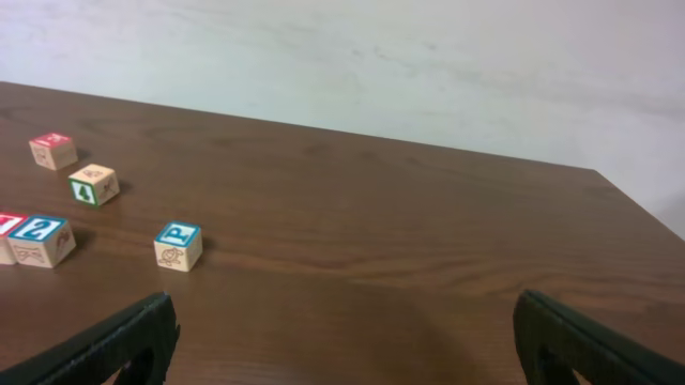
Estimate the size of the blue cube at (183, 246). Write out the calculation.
Actual size ≈ 4.4 cm
Edges: (153, 242), (203, 250)
Size in the image = √((203 - 153)² + (250 - 242)²) = 51 px
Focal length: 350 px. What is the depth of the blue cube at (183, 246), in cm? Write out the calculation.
Depth = focal length × actual size / size in the image = 350 × 4.4 / 51 = 30.2 cm
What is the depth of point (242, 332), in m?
0.27
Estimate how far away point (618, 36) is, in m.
0.56
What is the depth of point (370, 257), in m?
0.37
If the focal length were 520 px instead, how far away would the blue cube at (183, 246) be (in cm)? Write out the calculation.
Depth = focal length × actual size / size in the image = 520 × 4.4 / 51 = 44.9 cm
